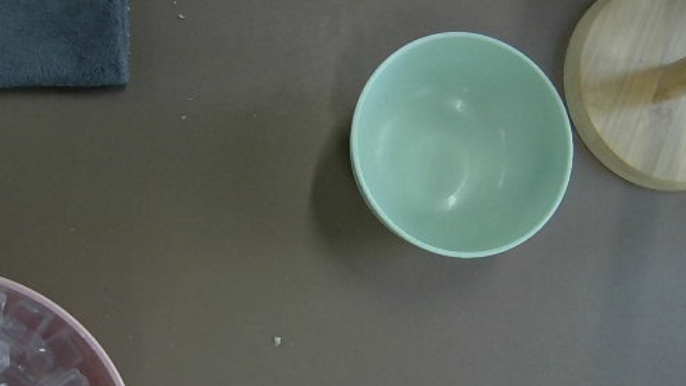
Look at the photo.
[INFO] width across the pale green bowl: 13.4cm
